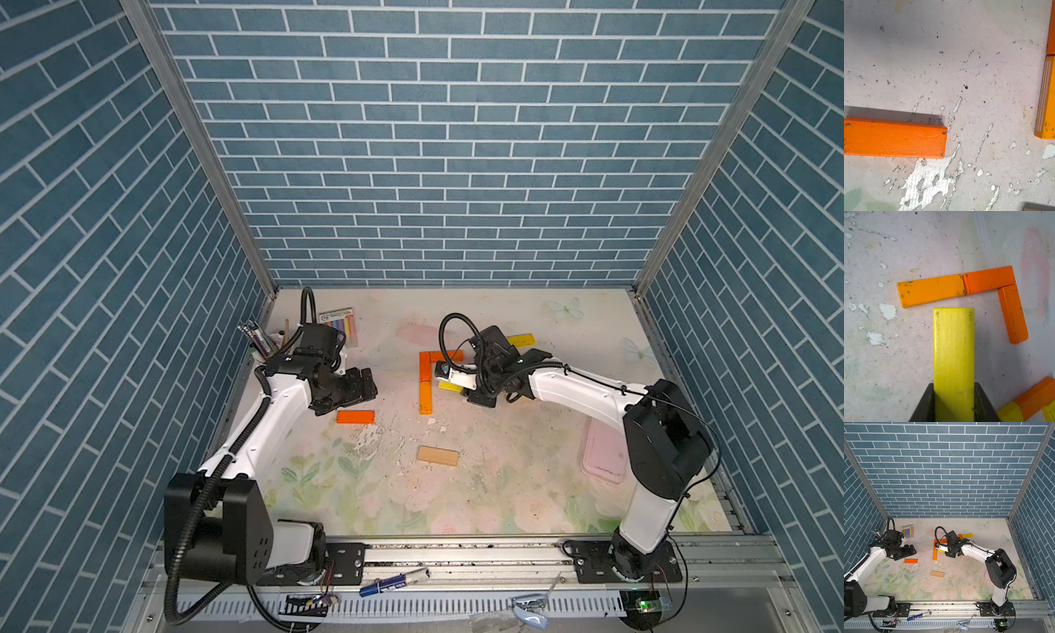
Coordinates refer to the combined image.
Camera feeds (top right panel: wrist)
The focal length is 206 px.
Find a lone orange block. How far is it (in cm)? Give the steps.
Position in the image: (893, 137)
Opposite edges: (892, 157), (895, 121)
Size in pixels = sqrt((895 - 892)**2 + (157 - 121)**2) = 36 px
Physical size ~ 3.0 cm
Distance = focal length * physical size / size in pixels = 206 * 3.0 / 36 = 17.2 cm
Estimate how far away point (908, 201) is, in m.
0.21
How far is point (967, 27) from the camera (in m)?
0.20
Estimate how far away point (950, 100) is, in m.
0.21
